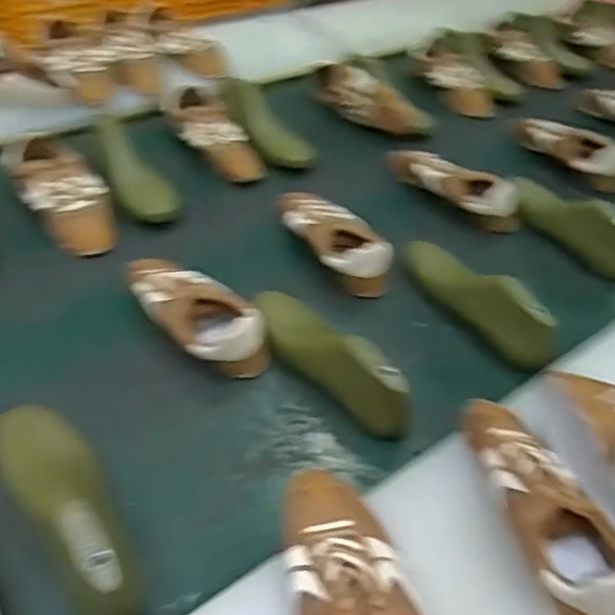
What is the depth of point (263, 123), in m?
1.07
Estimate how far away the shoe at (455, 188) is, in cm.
104.4
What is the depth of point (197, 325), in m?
0.75
